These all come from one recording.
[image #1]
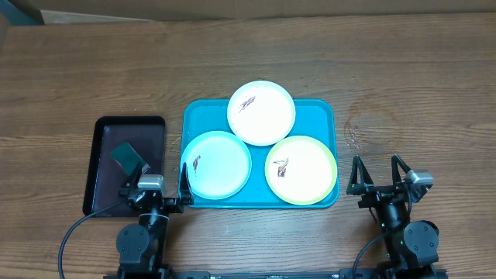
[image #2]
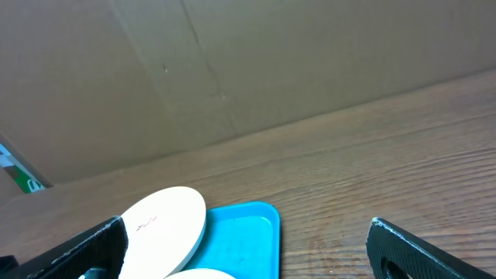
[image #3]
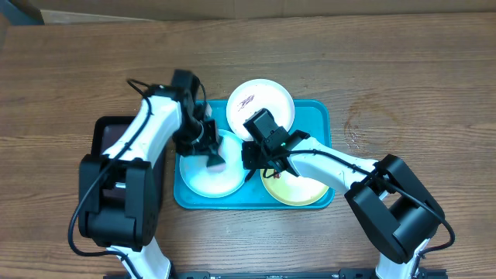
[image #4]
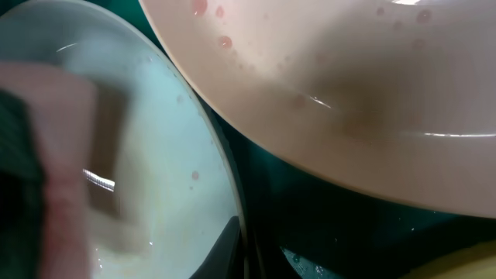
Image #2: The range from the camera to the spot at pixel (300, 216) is 0.345 m.
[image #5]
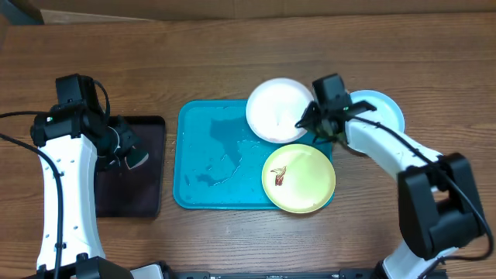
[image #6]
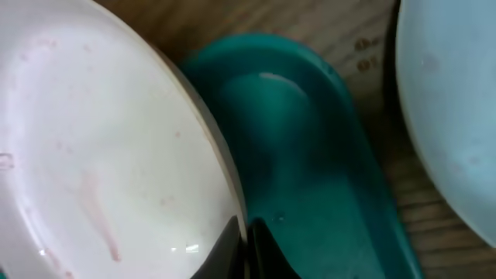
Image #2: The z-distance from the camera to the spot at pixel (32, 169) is 0.851 m.
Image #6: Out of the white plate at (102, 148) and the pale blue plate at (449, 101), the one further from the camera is the white plate.
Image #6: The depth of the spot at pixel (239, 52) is 0.118 m.
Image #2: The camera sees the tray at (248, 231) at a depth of 0.349 m.
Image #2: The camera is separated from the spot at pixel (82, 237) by 0.074 m.
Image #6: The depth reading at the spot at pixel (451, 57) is 0.098 m.
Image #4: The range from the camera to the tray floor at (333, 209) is 0.091 m.
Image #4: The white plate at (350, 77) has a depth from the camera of 0.082 m.
